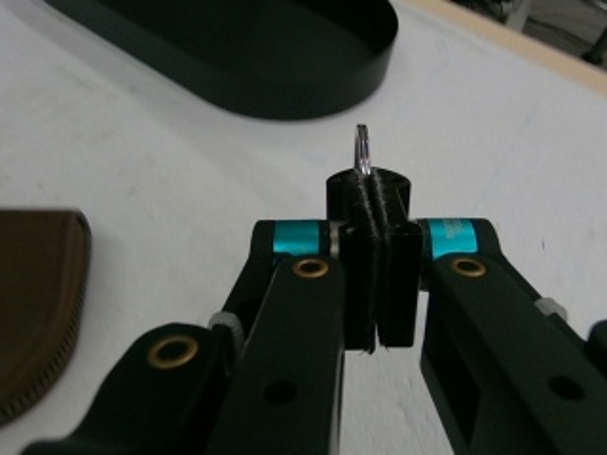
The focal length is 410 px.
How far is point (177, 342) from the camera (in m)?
0.060
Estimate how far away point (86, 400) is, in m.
0.153
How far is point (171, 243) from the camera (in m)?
0.196
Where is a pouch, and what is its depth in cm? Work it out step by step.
Location: (2, 321)
Endpoints: (10, 211), (10, 419)
Apparent size = 419 − 211 = 208 px
Real size ≈ 7.8 cm
Distance = focal length × real size ÷ apparent size = 410 × 7.8 ÷ 208 = 15.4 cm
